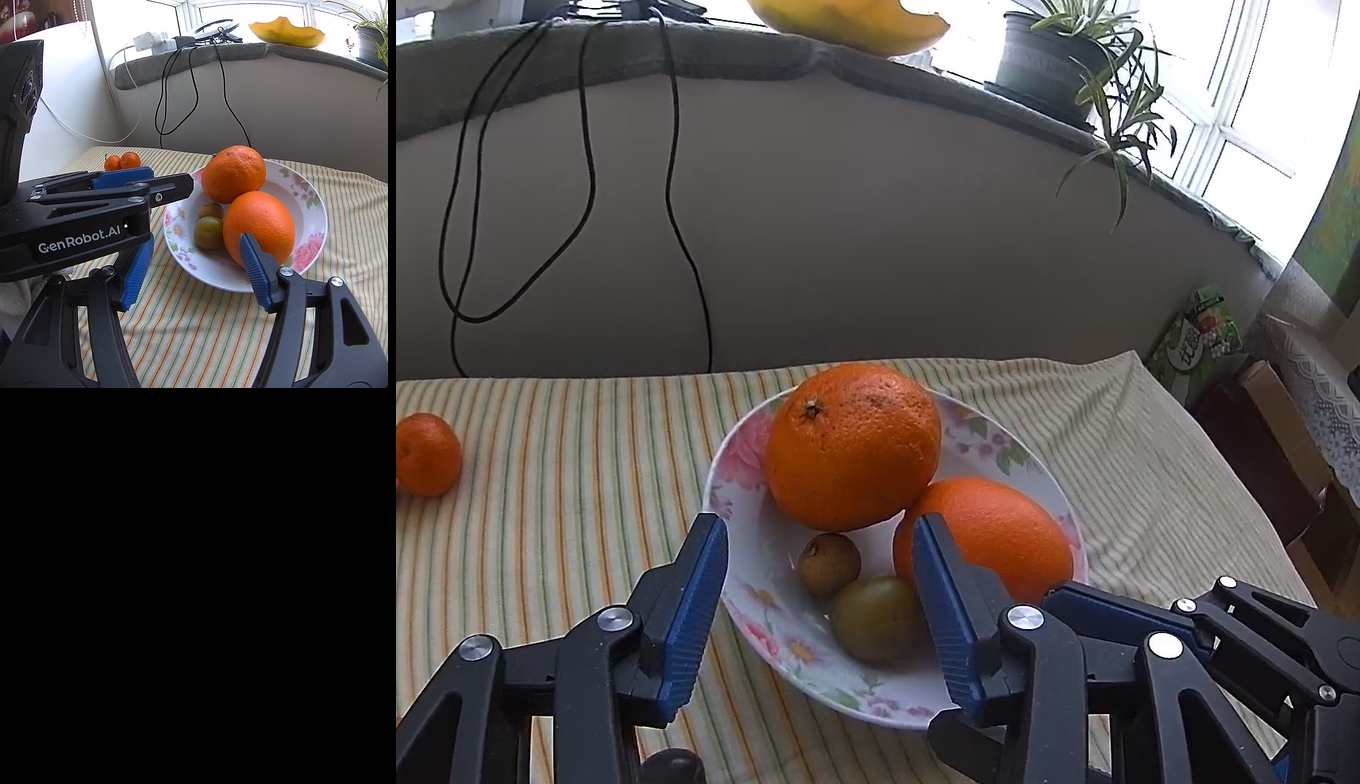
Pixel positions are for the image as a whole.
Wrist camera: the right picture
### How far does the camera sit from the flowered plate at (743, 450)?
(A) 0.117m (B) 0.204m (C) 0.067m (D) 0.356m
B

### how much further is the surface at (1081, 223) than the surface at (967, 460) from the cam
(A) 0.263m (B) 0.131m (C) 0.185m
A

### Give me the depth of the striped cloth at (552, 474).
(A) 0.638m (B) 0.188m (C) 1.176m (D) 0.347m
B

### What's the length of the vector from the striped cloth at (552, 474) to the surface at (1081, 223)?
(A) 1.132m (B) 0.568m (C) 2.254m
B

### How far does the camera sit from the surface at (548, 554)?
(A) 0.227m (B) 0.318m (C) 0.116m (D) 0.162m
D

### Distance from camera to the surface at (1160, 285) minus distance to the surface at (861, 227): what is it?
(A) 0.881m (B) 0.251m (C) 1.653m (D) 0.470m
B

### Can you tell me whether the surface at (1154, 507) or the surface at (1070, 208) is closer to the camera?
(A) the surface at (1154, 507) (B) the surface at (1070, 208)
A

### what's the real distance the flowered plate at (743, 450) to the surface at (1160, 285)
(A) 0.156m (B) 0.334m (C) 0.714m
C

